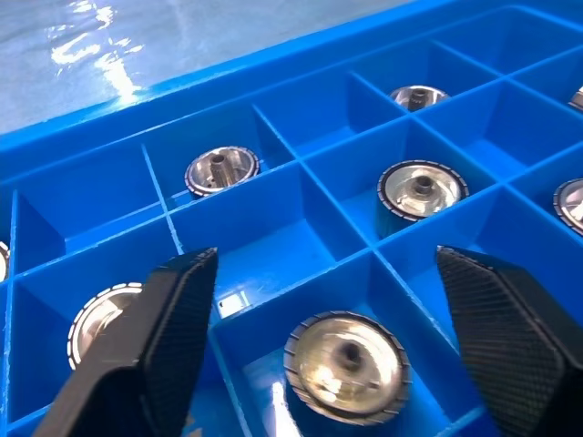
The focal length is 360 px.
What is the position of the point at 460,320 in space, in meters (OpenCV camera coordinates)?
(0.044, 0.026, 0.089)

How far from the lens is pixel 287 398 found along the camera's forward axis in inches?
4.89

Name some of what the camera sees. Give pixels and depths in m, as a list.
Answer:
- roller (346, 367): 0.109 m

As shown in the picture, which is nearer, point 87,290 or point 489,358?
point 489,358

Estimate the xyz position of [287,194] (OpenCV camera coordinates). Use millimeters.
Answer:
(1, -10, 157)

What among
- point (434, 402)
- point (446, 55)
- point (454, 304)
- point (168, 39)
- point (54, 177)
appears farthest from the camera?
point (168, 39)

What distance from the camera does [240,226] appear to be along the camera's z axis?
0.156 meters

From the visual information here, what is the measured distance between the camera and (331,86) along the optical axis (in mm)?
191

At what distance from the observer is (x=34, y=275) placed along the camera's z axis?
0.127 m

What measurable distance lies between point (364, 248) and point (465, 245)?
0.055 metres

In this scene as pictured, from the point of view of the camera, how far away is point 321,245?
163mm

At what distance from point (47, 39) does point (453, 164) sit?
44.2 cm

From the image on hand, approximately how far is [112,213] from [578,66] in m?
0.252

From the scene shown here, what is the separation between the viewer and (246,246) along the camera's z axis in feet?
0.547

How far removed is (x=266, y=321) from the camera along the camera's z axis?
0.118m

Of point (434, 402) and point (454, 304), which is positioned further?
point (434, 402)

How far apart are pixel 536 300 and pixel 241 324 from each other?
0.078m

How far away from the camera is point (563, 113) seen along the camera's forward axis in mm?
157
